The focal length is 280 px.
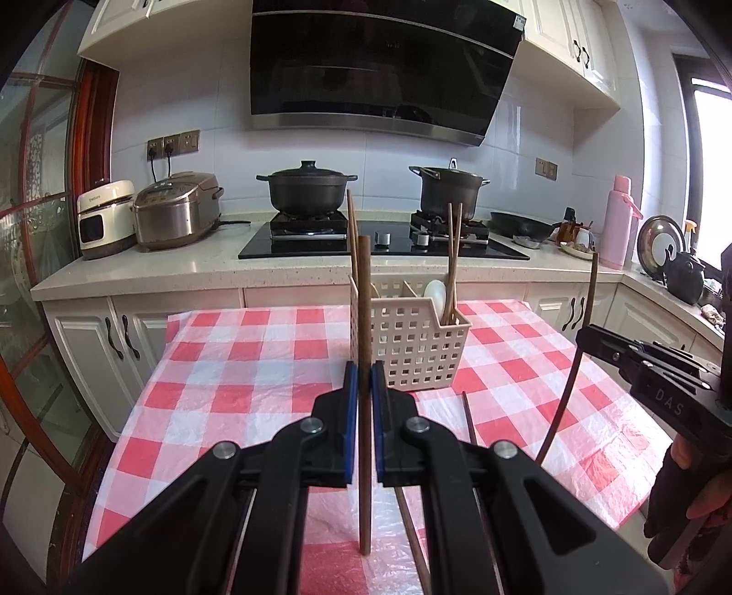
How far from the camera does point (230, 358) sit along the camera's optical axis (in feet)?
1.388

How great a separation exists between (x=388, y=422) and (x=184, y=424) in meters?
0.338

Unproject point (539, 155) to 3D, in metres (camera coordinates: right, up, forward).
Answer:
(0.911, 0.759, 1.123)

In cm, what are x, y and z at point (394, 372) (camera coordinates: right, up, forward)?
(3.8, -9.2, 35.9)

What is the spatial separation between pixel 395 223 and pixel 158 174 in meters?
1.010

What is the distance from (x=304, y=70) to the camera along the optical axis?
26.31 inches

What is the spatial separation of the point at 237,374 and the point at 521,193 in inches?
56.47

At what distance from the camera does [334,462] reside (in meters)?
0.064

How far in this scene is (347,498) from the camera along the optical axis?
8.99 inches

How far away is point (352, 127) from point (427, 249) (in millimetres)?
565

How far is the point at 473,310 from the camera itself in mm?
628

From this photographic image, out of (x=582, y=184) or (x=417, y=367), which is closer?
(x=417, y=367)

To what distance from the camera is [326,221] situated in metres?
0.756

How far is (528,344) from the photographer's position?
49.2 cm

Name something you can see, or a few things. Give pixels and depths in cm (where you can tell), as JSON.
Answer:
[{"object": "table", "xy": [256, 357], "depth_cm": 43.1}, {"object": "white perforated utensil basket", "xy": [421, 348], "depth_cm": 34.6}, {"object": "pink flask", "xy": [618, 222]}, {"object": "brown chopstick", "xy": [365, 298]}]

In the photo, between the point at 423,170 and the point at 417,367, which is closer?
the point at 417,367

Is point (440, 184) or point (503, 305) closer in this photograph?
point (503, 305)

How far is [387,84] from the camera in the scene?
0.754 meters
